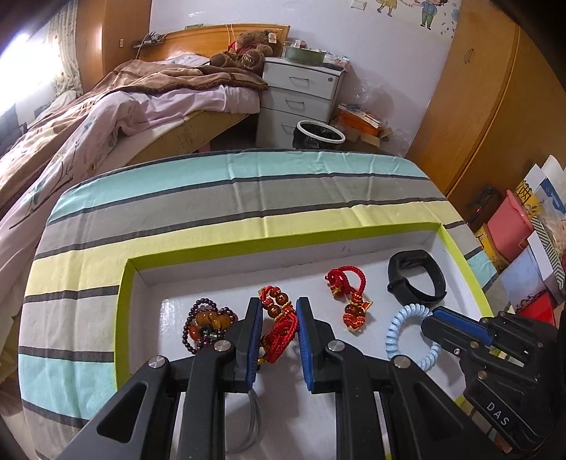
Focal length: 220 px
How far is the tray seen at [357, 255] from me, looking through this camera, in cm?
Maybe 17.3 cm.
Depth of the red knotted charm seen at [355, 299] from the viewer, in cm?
Roughly 13.9 cm.
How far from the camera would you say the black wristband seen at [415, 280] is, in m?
0.171 m, roughly.
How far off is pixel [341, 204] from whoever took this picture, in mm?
Maybe 217 mm.
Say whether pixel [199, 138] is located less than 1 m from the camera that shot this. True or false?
True.
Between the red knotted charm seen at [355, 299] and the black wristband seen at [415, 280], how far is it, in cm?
Roughly 8.0 cm in a straight line.
